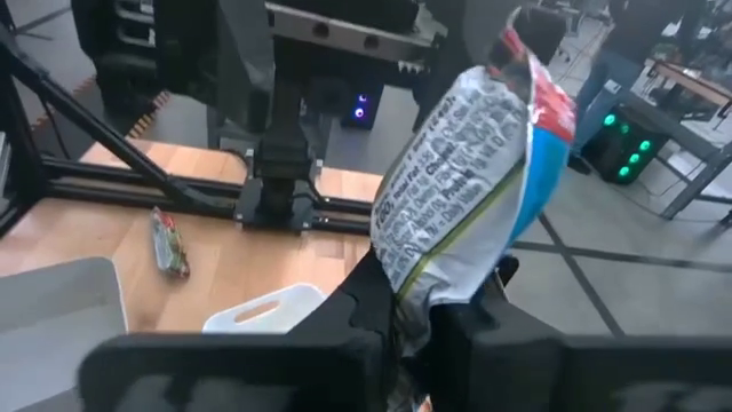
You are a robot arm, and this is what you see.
Q: distance from camera to the point at (561,279)?
(A) 1.08 metres (B) 2.02 metres
A: (B) 2.02 metres
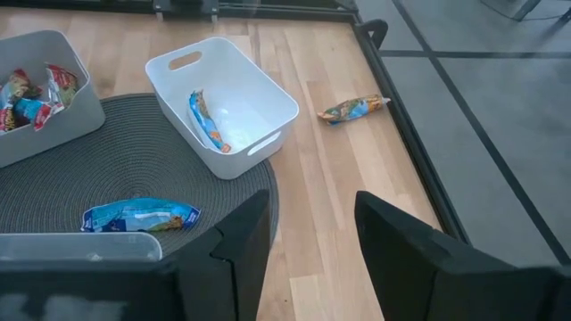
Q: distance from camera to the point at (278,133)?
(A) 0.78 metres (B) 0.11 metres (C) 0.40 metres (D) 0.21 metres
A: (C) 0.40 metres
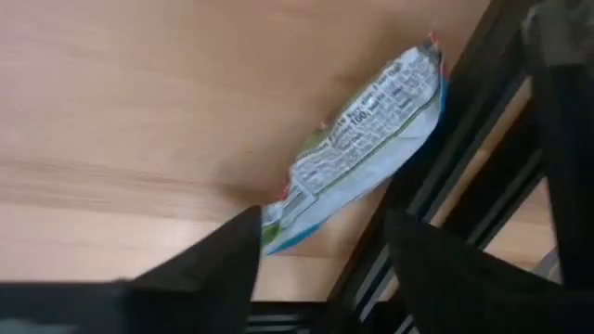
Q: distance from camera to the point at (529,162)?
(A) 0.07 metres (B) 0.14 metres
A: (B) 0.14 metres
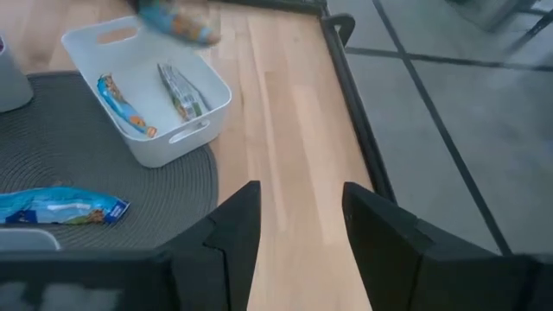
Q: distance from camera to the point at (545,136)?
(A) 4.54 metres (B) 2.08 metres
A: (B) 2.08 metres
